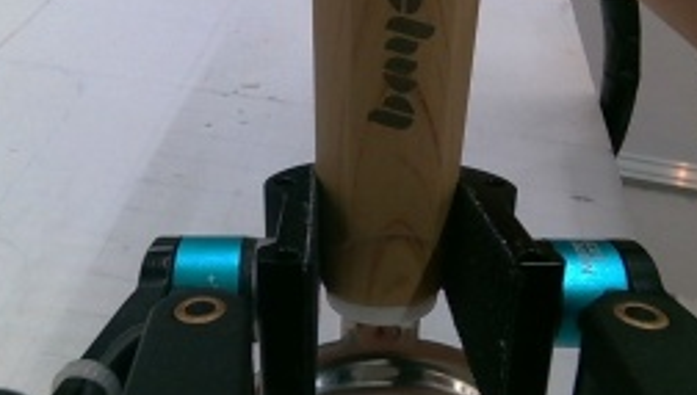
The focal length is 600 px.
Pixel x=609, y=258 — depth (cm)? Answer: It's roughly 7.8 cm from the lens.
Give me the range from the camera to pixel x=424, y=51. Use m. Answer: It's 0.077 m away.
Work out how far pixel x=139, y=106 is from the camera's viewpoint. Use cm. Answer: Around 33.5 cm.
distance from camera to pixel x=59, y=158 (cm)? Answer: 30.0 cm or so.
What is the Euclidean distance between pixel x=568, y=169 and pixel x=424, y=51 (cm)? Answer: Somewhere around 27.2 cm.
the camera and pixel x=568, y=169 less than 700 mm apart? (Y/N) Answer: Y
